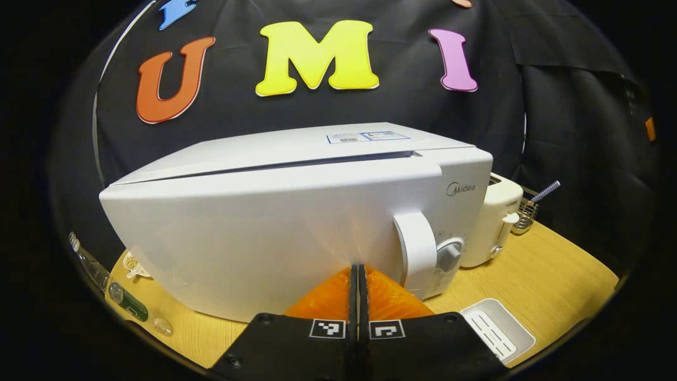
Depth estimate for the spot at pixel column 211, row 185, please.
a: 106 millimetres
b: 197 millimetres
=> a
Estimate the real-world distance between the spot at pixel column 279, row 88 and the spot at pixel column 286, row 64.
a: 41 millimetres
b: 81 millimetres
=> b
Camera distance of the spot at pixel column 279, row 88?
a: 730 millimetres
b: 452 millimetres
=> b
I want to know how far the spot at pixel column 377, row 59 is from the camera.
a: 689 millimetres
b: 461 millimetres
=> b
Depth estimate for the spot at pixel column 288, row 163, please.
a: 619 millimetres
b: 285 millimetres
c: 131 millimetres
d: 1344 millimetres
=> c
